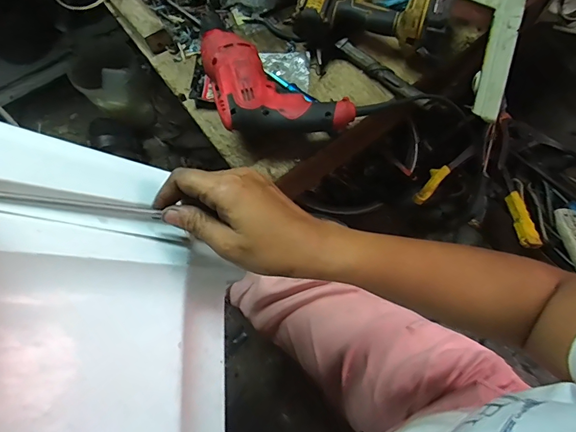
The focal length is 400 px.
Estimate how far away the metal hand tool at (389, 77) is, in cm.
61.2
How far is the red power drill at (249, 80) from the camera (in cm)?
57.2
